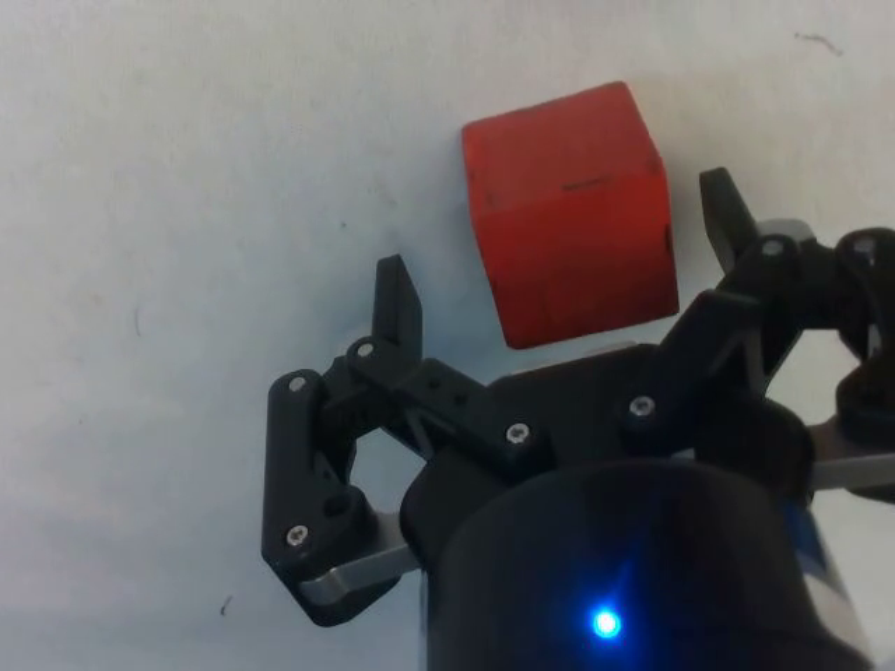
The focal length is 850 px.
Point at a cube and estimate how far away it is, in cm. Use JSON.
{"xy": [571, 211], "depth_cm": 21.1}
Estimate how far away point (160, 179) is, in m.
0.256
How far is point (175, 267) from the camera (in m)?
0.277
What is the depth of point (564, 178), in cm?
21.5
